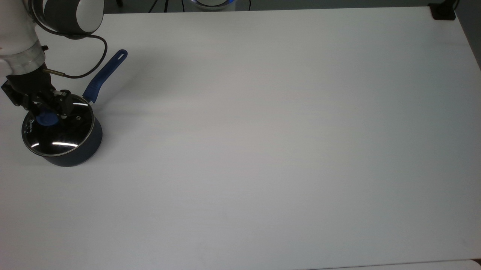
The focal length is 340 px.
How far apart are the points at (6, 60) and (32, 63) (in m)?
0.04
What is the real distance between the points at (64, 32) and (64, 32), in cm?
0.1
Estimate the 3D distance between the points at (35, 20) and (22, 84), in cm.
12.6
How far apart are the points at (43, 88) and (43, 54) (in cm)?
7.2
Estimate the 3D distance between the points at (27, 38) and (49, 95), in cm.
13.9
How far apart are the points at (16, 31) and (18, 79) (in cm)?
10.8
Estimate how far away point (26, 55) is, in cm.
60.6
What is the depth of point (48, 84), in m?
0.69
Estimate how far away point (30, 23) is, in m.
0.61
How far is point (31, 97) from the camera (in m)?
0.72
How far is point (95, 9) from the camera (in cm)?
59.2
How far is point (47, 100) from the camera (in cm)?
71.6
